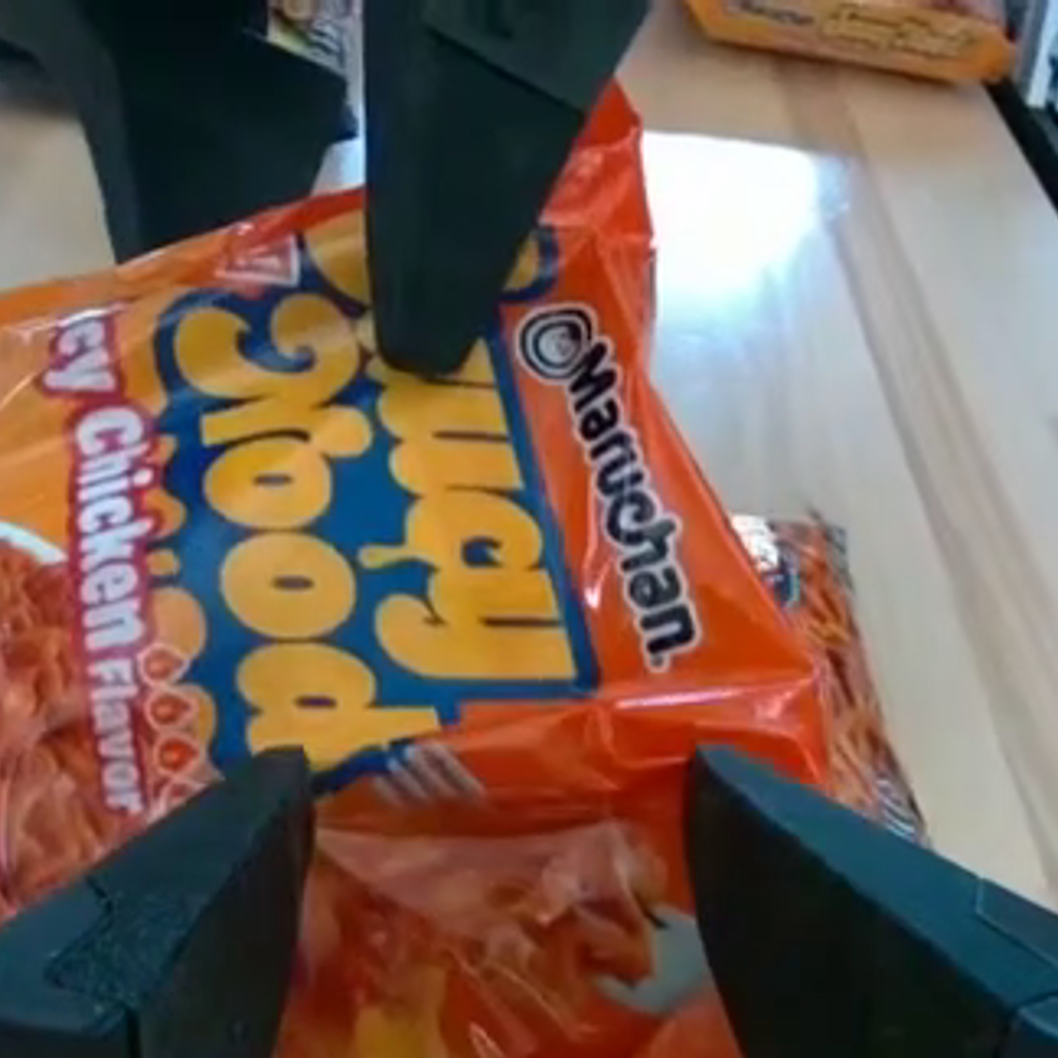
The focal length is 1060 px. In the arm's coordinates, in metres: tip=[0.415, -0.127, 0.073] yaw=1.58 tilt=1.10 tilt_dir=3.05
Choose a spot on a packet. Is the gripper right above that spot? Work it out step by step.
Packet: pixel (321, 622)
Where the gripper would land: (489, 783)
Error right in the picture ≈ -0.019 m
Error up in the picture ≈ 0.017 m
Picture right, in the arm's axes = (cos(yaw), sin(yaw)) = (cos(1.58), sin(1.58)) = (-0.009, 1.000)
Picture up, in the arm's axes = (-sin(yaw), cos(yaw)) = (-1.000, -0.009)
Move = error right · picture right + error up · picture up = -0.019 · (-0.009, 1.000) + 0.017 · (-1.000, -0.009) = (-0.017, -0.019) m
New position = tip + move = (0.415, -0.127) + (-0.017, -0.019) = (0.398, -0.146) m
Distance to move = √((-0.017)² + (-0.019)²) = 0.025 m
Lined up (within 0.02 m)? 0.025 ≥ 0.02, so no
